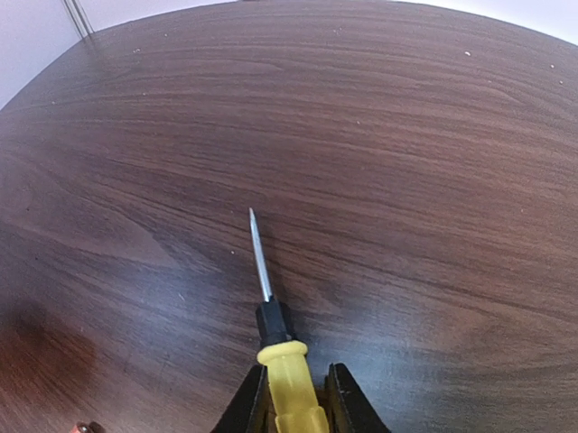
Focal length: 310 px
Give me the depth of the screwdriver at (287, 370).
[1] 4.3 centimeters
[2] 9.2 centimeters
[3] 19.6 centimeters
[2] 9.2 centimeters
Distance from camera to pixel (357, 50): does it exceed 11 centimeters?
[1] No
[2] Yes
[2] Yes
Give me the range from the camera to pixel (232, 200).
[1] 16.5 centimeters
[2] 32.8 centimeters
[1] 16.5 centimeters
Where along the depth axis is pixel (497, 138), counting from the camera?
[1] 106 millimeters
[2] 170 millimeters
[2] 170 millimeters
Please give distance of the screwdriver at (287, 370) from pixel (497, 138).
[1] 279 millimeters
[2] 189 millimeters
[2] 189 millimeters
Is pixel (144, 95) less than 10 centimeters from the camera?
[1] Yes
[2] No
[2] No
